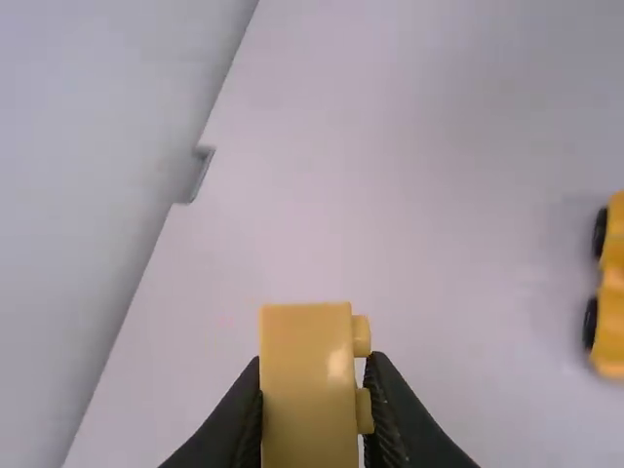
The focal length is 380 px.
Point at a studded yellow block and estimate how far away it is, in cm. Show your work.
Location: (315, 409)
Edge pixels: (260, 387), (355, 385)
Span in pixels = sqrt((355 - 260)^2 + (387 - 385)^2) = 95 px
Actual span ≈ 1.9 cm
Depth = focal length * actual span / span in pixels = 380 * 1.9 / 95 = 7.6 cm
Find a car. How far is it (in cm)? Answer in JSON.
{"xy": [603, 324], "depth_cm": 17.3}
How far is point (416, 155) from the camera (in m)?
0.282
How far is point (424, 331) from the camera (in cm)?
23.7
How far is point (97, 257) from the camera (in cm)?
36.6
